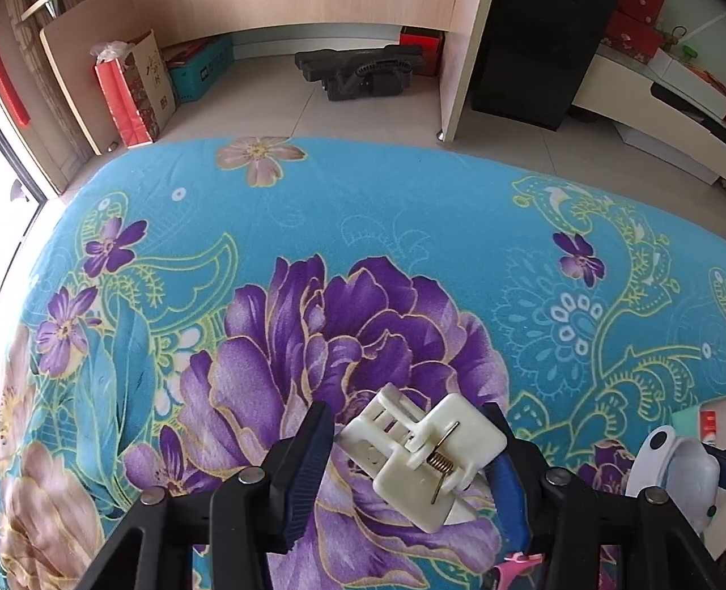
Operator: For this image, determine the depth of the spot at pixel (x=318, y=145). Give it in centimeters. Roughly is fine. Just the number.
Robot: 28
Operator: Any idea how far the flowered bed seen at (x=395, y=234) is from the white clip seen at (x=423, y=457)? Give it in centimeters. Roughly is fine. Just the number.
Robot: 17
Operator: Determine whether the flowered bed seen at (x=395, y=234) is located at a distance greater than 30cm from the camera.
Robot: No.
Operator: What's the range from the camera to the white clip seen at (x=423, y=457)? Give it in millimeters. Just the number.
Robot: 82
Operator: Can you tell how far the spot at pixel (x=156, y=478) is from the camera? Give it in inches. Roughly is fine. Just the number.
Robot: 6
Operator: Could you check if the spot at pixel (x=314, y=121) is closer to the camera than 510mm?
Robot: No.
